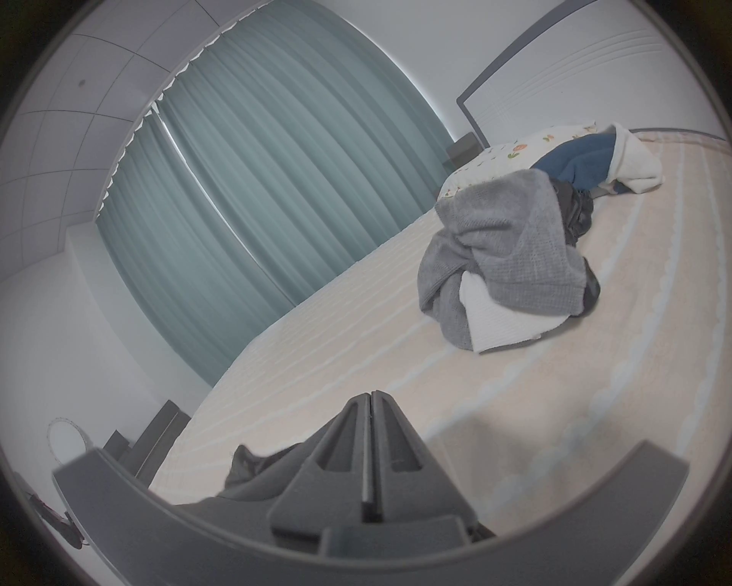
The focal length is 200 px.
Question: Can you tell how far the point at (209, 179) is from the camera?
Answer: Roughly 46.4 inches.

Question: Find the depth of the point at (493, 143).
Answer: Roughly 34.6 inches.

Question: Find the real distance, not the image one, between the point at (504, 446) and the point at (497, 210).
Answer: Roughly 8.7 inches.

Question: Please tell me the depth of the point at (263, 339) as seen from the camera.
Answer: Roughly 40.8 inches.

Question: I want to know how far the point at (496, 404) is from the point at (255, 179).
Answer: Roughly 67.3 inches.

Question: The point at (496, 404) — depth?
Answer: Roughly 5.2 inches.

